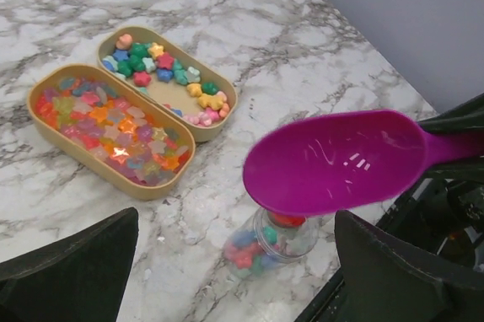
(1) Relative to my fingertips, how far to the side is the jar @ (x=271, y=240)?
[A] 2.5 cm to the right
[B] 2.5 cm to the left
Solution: A
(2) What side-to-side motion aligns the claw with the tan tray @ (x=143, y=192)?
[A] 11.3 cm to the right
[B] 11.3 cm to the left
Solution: B
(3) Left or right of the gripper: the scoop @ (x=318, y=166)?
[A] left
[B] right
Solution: B
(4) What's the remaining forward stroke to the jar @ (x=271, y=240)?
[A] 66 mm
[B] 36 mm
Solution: A
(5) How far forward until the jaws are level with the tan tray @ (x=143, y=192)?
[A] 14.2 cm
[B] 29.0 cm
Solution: A
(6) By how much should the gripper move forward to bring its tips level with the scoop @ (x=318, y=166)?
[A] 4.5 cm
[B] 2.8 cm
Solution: A
